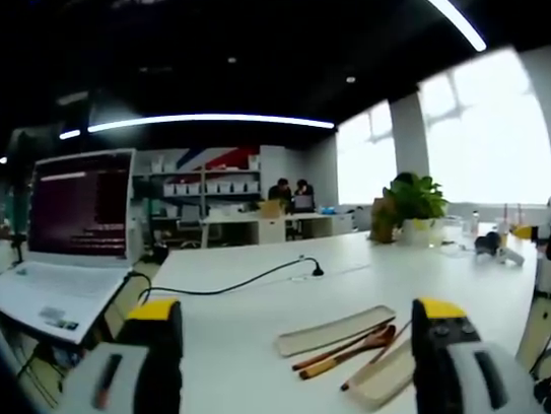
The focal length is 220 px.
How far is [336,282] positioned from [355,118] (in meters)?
4.087

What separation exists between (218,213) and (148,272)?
4.820ft

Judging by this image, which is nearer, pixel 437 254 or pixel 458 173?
pixel 437 254

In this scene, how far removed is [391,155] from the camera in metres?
3.046

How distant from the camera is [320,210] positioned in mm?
4001

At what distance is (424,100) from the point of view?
2.220 m

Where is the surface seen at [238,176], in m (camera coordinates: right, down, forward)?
(-0.924, -0.774, 5.262)

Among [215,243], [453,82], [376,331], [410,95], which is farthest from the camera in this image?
[215,243]

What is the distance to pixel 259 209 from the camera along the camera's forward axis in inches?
134.96

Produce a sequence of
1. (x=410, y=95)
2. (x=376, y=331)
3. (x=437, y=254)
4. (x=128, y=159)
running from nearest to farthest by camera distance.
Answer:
(x=376, y=331), (x=128, y=159), (x=437, y=254), (x=410, y=95)

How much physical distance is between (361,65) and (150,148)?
16.271 feet

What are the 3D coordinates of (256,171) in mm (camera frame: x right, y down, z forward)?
(-497, -887, 5353)

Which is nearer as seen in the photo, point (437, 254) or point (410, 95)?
point (437, 254)

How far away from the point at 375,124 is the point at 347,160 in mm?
1075

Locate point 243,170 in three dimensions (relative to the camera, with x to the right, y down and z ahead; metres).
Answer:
(-0.820, -0.897, 5.238)

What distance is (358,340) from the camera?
283mm

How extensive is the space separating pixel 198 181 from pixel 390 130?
4318mm

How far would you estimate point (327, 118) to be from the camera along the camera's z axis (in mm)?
4257

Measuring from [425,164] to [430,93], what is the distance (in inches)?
42.38

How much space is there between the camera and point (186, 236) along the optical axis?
181.21 inches

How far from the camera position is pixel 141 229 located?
11.765ft

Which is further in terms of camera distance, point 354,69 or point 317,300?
point 354,69

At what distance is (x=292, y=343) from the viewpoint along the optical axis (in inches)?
11.85
